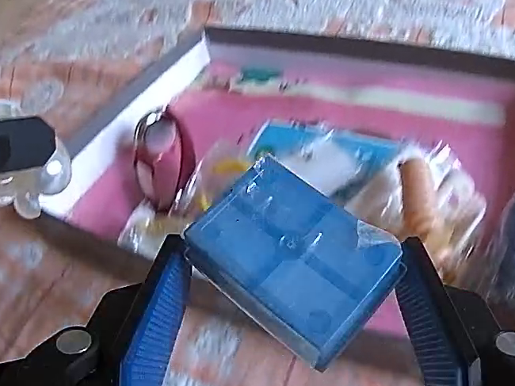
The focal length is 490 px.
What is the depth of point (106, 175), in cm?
33.0
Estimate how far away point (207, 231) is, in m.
0.104
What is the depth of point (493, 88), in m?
0.335
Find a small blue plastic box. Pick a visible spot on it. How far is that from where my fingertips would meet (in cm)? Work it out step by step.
Where the fingertips would meet: pixel (296, 261), depth ≈ 12.9 cm
Small blue plastic box: pixel (298, 265), depth ≈ 9.8 cm
Forward = object depth - fingertip depth = 9.8 - 12.9 = -3.1 cm
Right of the fingertips ≈ 0.0 cm
Down from the fingertips ≈ -0.8 cm
Distance = sqrt(forward^2 + right^2 + down^2) = sqrt((-3.1)^2 + 0.0^2 + (-0.8)^2) = 3.2 cm
